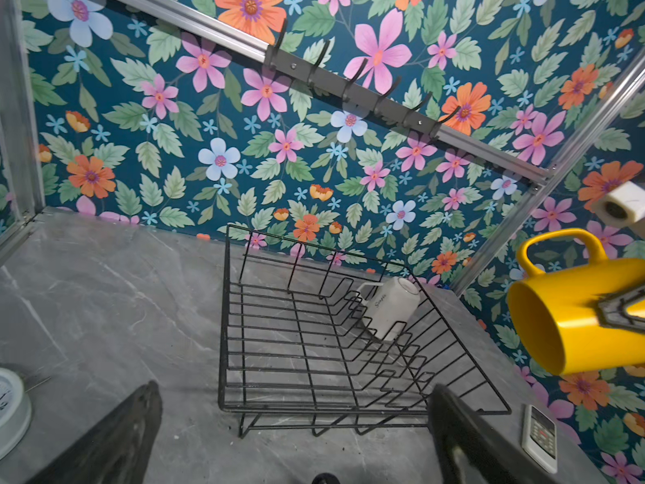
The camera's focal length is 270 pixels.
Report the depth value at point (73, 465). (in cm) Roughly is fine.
5 cm

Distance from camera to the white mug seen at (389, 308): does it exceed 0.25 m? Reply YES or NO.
YES

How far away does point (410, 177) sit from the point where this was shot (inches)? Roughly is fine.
29 in

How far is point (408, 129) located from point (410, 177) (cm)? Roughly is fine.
12 cm

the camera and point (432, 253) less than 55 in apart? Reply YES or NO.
YES

